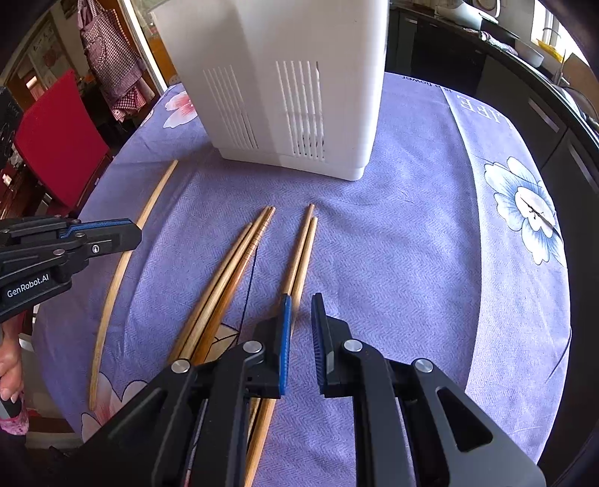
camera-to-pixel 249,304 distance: 138 millimeters
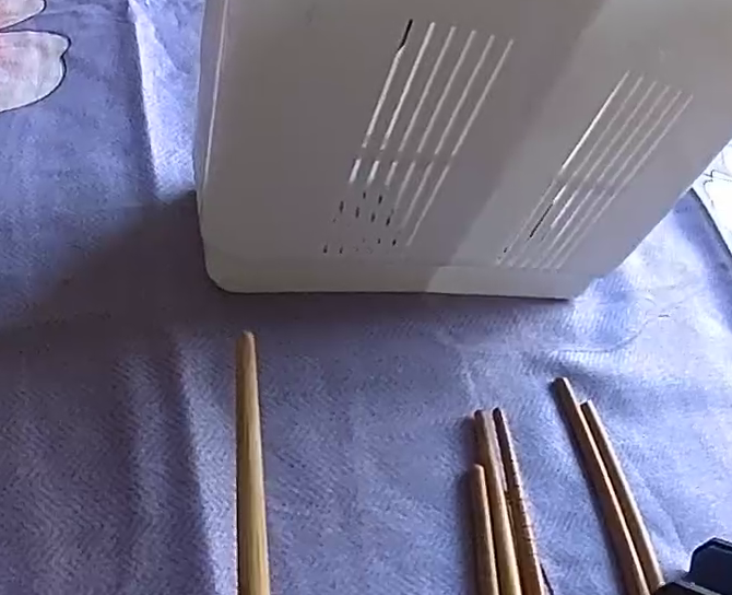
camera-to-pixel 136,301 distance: 178 millimeters
